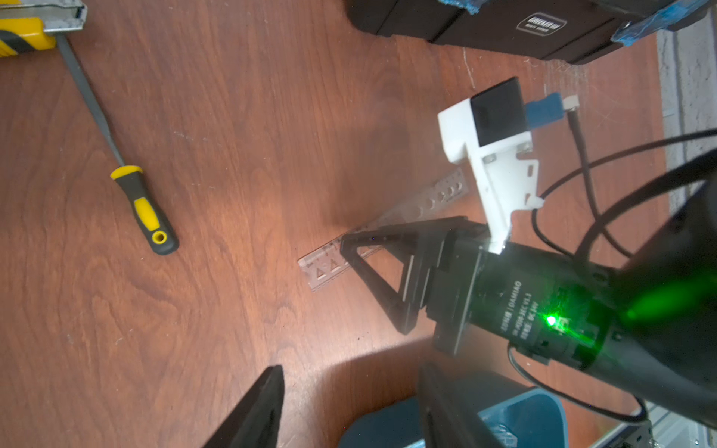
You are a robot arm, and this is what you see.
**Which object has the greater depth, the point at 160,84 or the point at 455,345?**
The point at 160,84.

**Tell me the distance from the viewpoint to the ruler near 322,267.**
234 millimeters.

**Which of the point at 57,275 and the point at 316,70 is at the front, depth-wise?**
The point at 57,275.

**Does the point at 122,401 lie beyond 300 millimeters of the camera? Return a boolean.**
False

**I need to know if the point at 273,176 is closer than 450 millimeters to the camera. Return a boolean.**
True

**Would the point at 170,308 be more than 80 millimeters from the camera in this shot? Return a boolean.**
True

